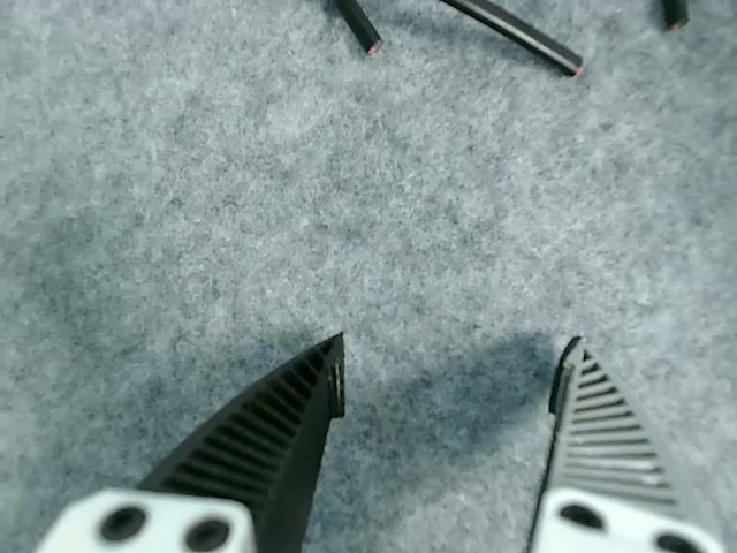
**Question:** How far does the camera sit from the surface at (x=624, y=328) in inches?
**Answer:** About 4.8 inches

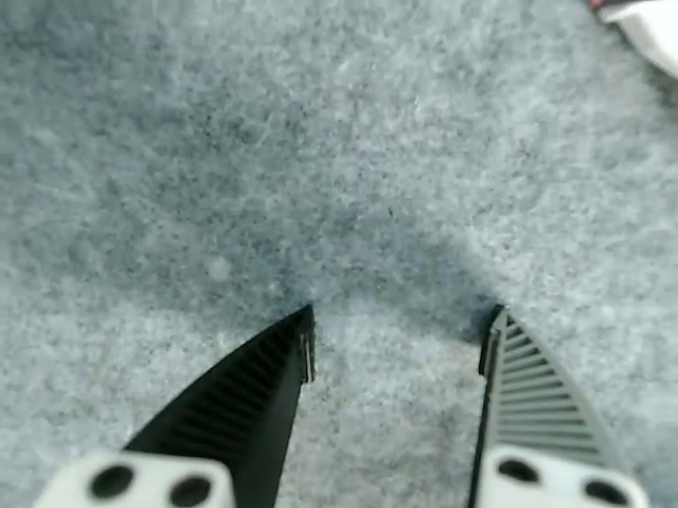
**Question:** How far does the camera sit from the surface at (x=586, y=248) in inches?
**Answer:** About 4.3 inches

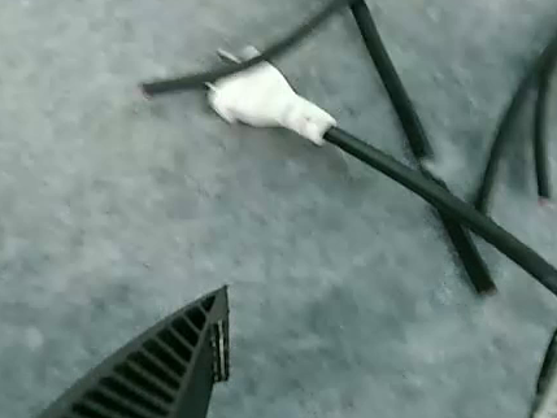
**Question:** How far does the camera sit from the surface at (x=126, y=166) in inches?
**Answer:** About 7.8 inches

